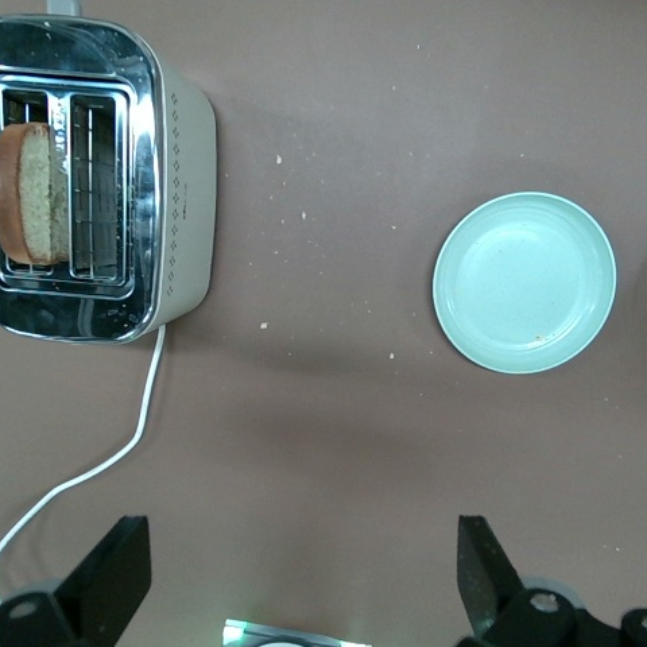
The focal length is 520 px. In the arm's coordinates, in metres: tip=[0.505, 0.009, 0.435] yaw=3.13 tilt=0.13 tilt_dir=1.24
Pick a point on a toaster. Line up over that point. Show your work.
Toaster: pixel (132, 127)
Going straight down, the gripper lands at: (345, 301)
Error right in the picture ≈ -0.154 m
Error up in the picture ≈ 0.164 m
Picture right, in the arm's axes = (cos(yaw), sin(yaw)) = (cos(3.13), sin(3.13)) = (-1.000, 0.012)
Picture up, in the arm's axes = (-sin(yaw), cos(yaw)) = (-0.012, -1.000)
Move = error right × picture right + error up × picture up = -0.154 × (-1.000, 0.012) + 0.164 × (-0.012, -1.000) = (0.152, -0.166) m
Target = tip + move = (0.505, 0.009) + (0.152, -0.166) = (0.657, -0.157) m
Distance to move = √(0.152² + (-0.166)²) = 0.225 m
Lined up before the move (within 0.02 m)? 0.225 ≥ 0.02, so no
